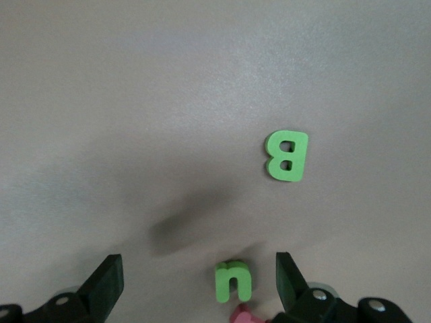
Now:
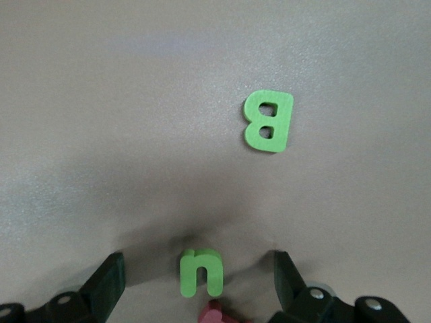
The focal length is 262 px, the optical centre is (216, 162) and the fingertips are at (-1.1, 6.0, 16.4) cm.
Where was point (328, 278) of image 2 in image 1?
[334, 282]
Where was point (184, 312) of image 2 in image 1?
[218, 314]
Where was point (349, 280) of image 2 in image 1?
[355, 284]
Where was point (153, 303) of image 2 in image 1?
[193, 307]
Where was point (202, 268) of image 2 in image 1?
[234, 278]
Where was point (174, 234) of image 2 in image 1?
[208, 250]
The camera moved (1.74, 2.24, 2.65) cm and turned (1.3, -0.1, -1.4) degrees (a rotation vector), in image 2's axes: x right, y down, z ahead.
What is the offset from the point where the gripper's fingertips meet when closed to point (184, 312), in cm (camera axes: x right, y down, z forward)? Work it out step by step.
In image 1: (218, 314)
Lens distortion: small
Corrected for the turn = (218, 314) rotated by (-1.3, 0.1, 1.4) degrees = (215, 322)
Disparity in x = 215 − 184 = 31 px
Pixels from centre = 215 − 216 = -1 px
Depth = (focal length × move right − pixels from centre × move ahead) ÷ disparity = (262 × 1.74 − (-1) × 2.65) ÷ 31 = (455.88 − (-2.65)) ÷ 31 = 458.53 ÷ 31 = 14.8 cm
Right of the camera ≈ -1.9 cm
Down from the camera ≈ 8.6 cm
From the fingertips = (right, down, depth) − fingertips = (-1.9, 8.6, 14.8) − (-1.1, 6.0, 16.4) = (-0.8, 2.6, -1.6) cm
Is that point where the fingertips would close? no
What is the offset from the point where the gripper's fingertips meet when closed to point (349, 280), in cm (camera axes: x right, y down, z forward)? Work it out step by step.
In image 1: (355, 284)
Lens distortion: small
Corrected for the turn = (355, 284) rotated by (-1.3, 0.1, 1.4) degrees = (354, 295)
Disparity in y = 295 − 280 = 15 px
Pixels from centre = 295 − 162 = 133 px
Depth = (focal length × move down − pixels from centre × move ahead) ÷ disparity = (262 × 2.24 − 133 × 2.65) ÷ 15 = (586.88 − 352.45) ÷ 15 = 234.43 ÷ 15 = 15.6 cm
Right of the camera = (x − centre x) × depth ÷ focal length = (349 − 216) × 15.6 ÷ 262 = 7.9 cm
Down from the camera = (y − centre y) × depth ÷ focal length = (280 − 162) × 15.6 ÷ 262 = 7.0 cm
From the fingertips = (right, down, depth) − fingertips = (7.9, 7.0, 15.6) − (-1.1, 6.0, 16.4) = (9.0, 1.0, -0.8) cm
Is that point where the fingertips would close? no
